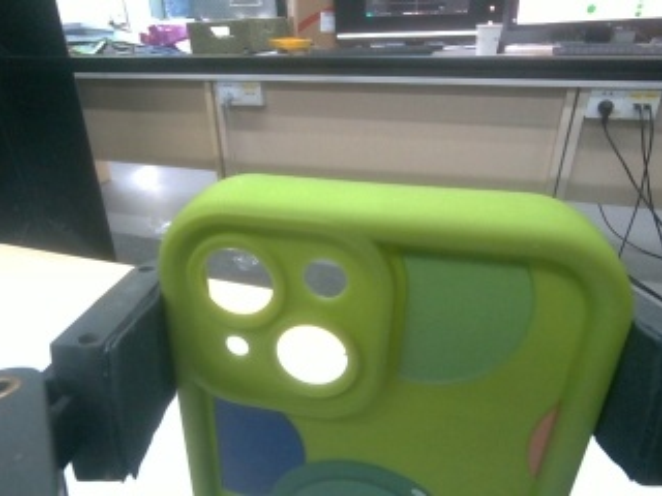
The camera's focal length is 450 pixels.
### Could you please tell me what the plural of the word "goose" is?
The plural of "goose" is "geese".

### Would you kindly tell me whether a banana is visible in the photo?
No, there is no banana visible in the photo.

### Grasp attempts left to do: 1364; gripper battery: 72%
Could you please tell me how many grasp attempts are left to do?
1364 grasp attempts

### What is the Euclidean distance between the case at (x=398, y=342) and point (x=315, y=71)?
1.032 m

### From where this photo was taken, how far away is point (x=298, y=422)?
0.086 m

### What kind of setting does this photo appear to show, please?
An indoor office or lab workspace

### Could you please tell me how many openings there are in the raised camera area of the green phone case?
There are four openings in the camera area.

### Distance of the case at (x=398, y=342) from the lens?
0.078 m

